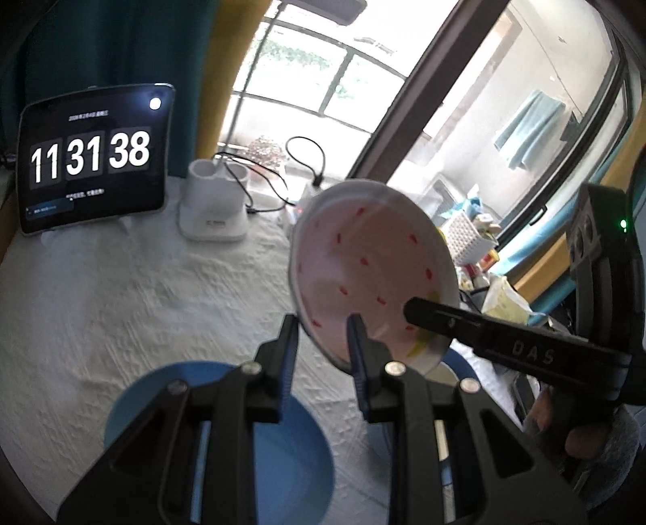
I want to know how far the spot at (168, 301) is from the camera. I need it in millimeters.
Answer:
Estimated at 234mm.
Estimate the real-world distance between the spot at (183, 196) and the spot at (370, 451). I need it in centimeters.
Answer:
Approximately 41.3cm.
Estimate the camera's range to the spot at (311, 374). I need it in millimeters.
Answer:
Looks like 258mm.
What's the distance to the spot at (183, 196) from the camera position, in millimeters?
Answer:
The depth is 311mm.
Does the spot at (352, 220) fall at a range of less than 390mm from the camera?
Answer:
yep
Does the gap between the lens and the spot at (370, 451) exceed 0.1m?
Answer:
yep
